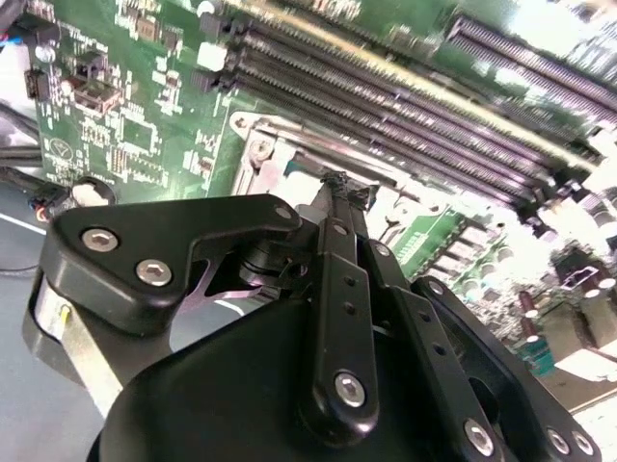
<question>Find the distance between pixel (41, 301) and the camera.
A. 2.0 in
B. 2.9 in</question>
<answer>B</answer>
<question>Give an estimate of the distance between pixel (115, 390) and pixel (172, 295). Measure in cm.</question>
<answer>1.8 cm.</answer>
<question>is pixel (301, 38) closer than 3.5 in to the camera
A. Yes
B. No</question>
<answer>B</answer>
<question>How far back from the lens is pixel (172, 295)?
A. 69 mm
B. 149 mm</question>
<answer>A</answer>
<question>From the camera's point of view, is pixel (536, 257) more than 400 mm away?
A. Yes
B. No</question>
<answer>B</answer>
